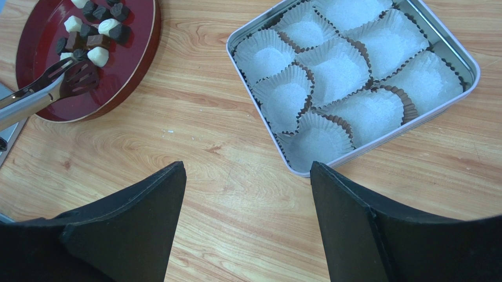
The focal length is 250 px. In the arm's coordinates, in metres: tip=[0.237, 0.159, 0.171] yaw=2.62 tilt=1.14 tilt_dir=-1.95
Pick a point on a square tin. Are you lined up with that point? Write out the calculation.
Square tin: at (471, 64)
Where the gripper would land, going straight down: (288, 185)
Offset right in the picture: about 0.169 m
Offset up in the picture: about 0.094 m
Picture right, in the arm's axes = (cos(yaw), sin(yaw)) = (cos(2.62), sin(2.62)) = (-0.867, 0.498)
Picture up, in the arm's axes = (-sin(yaw), cos(yaw)) = (-0.498, -0.867)
Move = offset right * picture right + offset up * picture up = 0.169 * (-0.867, 0.498) + 0.094 * (-0.498, -0.867) = (-0.193, 0.003) m
Target = tip + move = (0.237, 0.159) + (-0.193, 0.003) = (0.044, 0.162) m
Length of the move = sqrt((-0.193)^2 + 0.003^2) = 0.193 m
Lined up (within 0.02 m)? 0.193 >= 0.02, so no
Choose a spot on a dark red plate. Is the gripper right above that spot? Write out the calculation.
Dark red plate: at (126, 70)
Where the gripper would land, going straight down: (288, 185)
Offset right in the picture: about -0.250 m
Offset up in the picture: about 0.185 m
Picture right, in the arm's axes = (cos(yaw), sin(yaw)) = (cos(2.62), sin(2.62)) = (-0.867, 0.498)
Picture up, in the arm's axes = (-sin(yaw), cos(yaw)) = (-0.498, -0.867)
Move = offset right * picture right + offset up * picture up = -0.250 * (-0.867, 0.498) + 0.185 * (-0.498, -0.867) = (0.125, -0.285) m
Target = tip + move = (0.237, 0.159) + (0.125, -0.285) = (0.362, -0.126) m
Length of the move = sqrt(0.125^2 + (-0.285)^2) = 0.311 m
Lined up (within 0.02 m)? 0.311 >= 0.02, so no
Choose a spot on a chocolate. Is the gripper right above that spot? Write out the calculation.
Chocolate: at (87, 33)
Where the gripper would land, going straight down: (288, 185)
Offset right in the picture: about -0.325 m
Offset up in the picture: about 0.258 m
Picture right, in the arm's axes = (cos(yaw), sin(yaw)) = (cos(2.62), sin(2.62)) = (-0.867, 0.498)
Picture up, in the arm's axes = (-sin(yaw), cos(yaw)) = (-0.498, -0.867)
Move = offset right * picture right + offset up * picture up = -0.325 * (-0.867, 0.498) + 0.258 * (-0.498, -0.867) = (0.153, -0.386) m
Target = tip + move = (0.237, 0.159) + (0.153, -0.386) = (0.390, -0.227) m
Length of the move = sqrt(0.153^2 + (-0.386)^2) = 0.415 m
Lined up (within 0.02 m)? 0.415 >= 0.02, so no
